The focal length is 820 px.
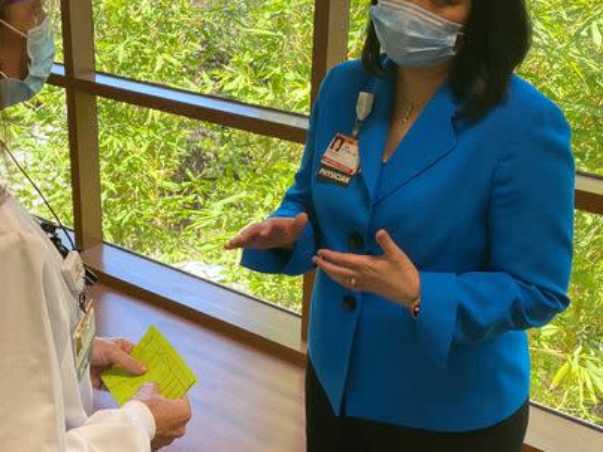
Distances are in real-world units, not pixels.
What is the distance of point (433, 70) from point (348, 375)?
1.83ft

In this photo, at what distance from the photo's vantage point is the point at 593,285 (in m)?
2.98

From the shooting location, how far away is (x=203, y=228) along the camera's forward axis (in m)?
4.21

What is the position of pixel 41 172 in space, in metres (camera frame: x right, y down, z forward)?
(-1.48, -0.30, 4.50)

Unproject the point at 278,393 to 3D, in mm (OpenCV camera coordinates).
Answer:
(-88, 592, 2959)

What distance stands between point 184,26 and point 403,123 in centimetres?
252

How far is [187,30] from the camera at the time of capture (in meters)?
3.78

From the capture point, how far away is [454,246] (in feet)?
4.60

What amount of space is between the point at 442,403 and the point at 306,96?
85.3 inches

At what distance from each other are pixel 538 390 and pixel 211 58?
194cm

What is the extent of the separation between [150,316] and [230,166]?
954 mm

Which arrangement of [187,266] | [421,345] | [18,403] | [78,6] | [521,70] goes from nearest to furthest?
1. [18,403]
2. [421,345]
3. [521,70]
4. [78,6]
5. [187,266]

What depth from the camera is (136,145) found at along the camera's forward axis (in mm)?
4266

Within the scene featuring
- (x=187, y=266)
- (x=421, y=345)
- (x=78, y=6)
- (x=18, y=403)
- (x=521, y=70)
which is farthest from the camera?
(x=187, y=266)

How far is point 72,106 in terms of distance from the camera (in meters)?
3.51

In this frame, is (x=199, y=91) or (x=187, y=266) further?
(x=187, y=266)

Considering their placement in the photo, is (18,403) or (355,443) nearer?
(18,403)

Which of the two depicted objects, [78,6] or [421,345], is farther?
[78,6]

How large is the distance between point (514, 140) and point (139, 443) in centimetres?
74

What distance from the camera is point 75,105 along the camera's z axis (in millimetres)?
3509

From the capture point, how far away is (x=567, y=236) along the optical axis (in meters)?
1.38

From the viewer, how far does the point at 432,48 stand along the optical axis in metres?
1.40

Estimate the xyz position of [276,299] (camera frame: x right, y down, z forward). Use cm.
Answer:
(-12, 34, 391)
